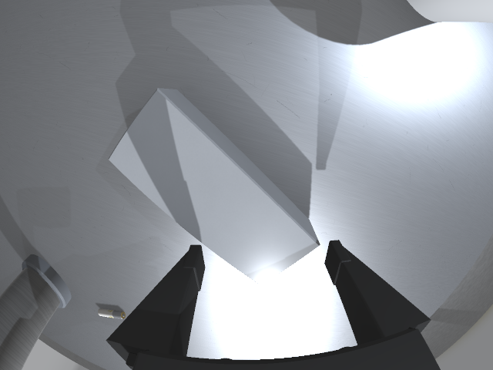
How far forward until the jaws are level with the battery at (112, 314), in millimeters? 33 millimeters.
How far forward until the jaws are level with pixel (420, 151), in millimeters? 34 millimeters.
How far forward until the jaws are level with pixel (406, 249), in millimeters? 35 millimeters.
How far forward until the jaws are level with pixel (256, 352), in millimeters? 39 millimeters.
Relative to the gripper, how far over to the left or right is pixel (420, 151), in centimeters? Right: 12.6 centimeters.
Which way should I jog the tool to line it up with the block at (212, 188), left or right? Left.
